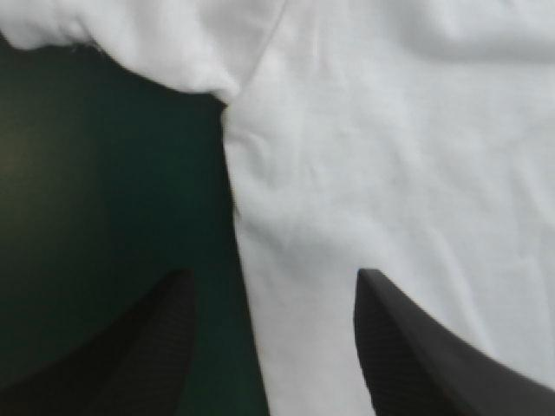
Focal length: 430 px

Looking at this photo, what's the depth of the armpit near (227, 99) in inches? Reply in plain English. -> It's about 5.1 in away.
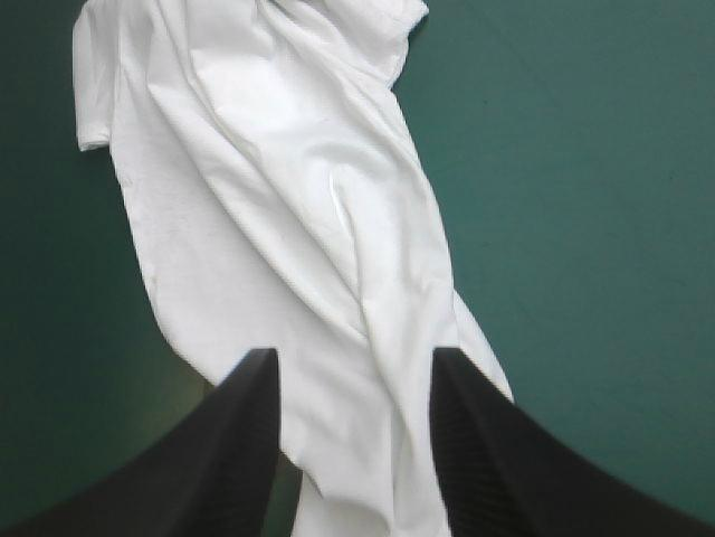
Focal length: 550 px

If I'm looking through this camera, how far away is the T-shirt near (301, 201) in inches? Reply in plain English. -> Approximately 13.3 in.
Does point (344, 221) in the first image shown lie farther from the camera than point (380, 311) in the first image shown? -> Yes.
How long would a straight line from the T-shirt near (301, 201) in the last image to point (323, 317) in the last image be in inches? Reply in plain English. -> Straight line: 2.8 in.
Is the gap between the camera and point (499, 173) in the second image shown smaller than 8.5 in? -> No.
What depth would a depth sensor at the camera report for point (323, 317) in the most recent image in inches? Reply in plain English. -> It's 12.9 in away.
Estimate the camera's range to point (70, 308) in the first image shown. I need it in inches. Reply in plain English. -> Its depth is about 5.6 in.
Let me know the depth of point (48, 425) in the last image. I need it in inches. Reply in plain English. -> 14.9 in, roughly.
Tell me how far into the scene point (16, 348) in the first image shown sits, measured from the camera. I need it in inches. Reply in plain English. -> About 5.6 in.
